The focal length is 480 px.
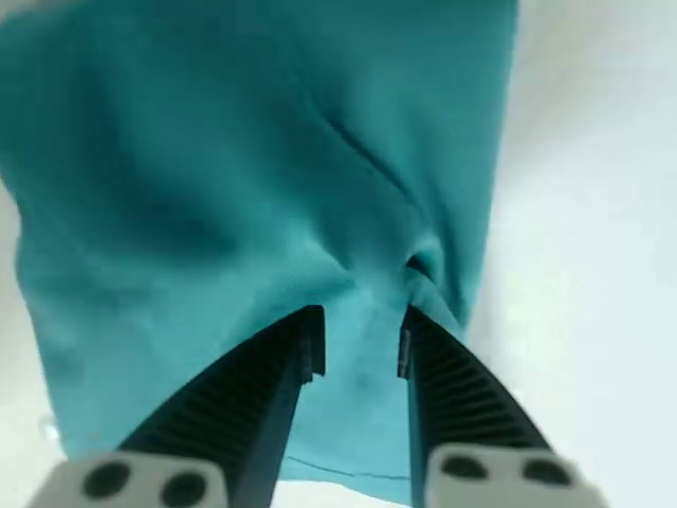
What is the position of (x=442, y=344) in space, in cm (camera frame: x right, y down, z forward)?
(2.6, 2.3, 11.5)

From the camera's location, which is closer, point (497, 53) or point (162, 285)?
point (497, 53)

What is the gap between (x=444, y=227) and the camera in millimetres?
139

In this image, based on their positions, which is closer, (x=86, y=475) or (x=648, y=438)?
(x=86, y=475)

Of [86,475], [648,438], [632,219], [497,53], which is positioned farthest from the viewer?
[648,438]

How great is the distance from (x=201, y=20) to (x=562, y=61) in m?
0.095

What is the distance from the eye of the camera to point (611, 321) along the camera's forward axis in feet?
0.545

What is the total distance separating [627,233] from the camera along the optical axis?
15.2cm

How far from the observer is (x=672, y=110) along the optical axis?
0.442ft

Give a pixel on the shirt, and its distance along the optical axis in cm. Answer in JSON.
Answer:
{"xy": [264, 159], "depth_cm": 13.2}

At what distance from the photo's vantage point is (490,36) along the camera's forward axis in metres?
0.119

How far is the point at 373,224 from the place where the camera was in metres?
0.135

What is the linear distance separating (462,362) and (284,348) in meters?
0.041

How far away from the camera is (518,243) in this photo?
0.154m

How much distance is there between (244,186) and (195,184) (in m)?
0.014

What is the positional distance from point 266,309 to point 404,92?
3.02 inches

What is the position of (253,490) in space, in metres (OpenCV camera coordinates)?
(-0.014, 0.042, 0.084)

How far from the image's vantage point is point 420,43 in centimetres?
11.7
